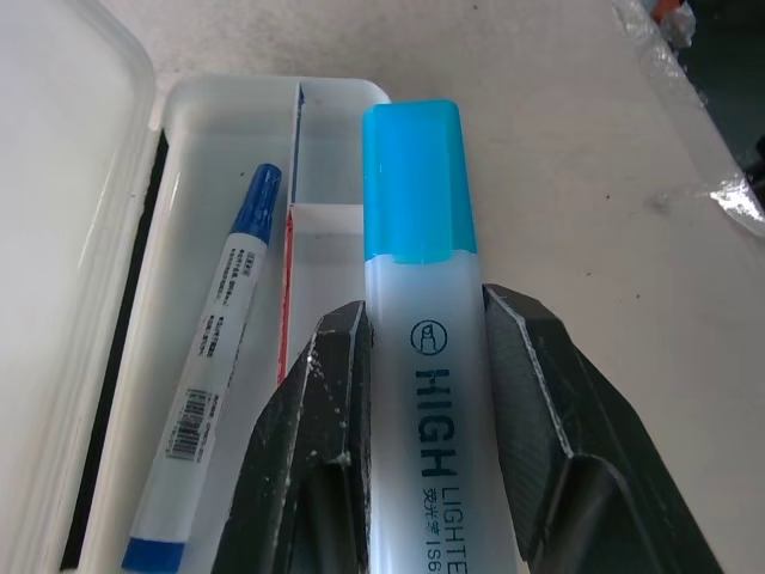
Operator: The blue cap at (418, 214) — how wide is it in reality?
Robot: 2.2 centimetres
Operator: From where this photo was taken, how far away is the blue-capped marker at (163, 520)?
a) 5.7 centimetres
b) 11.6 centimetres
c) 2.8 centimetres
Robot: b
Operator: For the log: distance between the blue cap at (418, 214) and the blue-capped marker at (163, 520)?
a) 15.6 centimetres
b) 3.8 centimetres
c) 6.1 centimetres
d) 9.8 centimetres
Robot: d
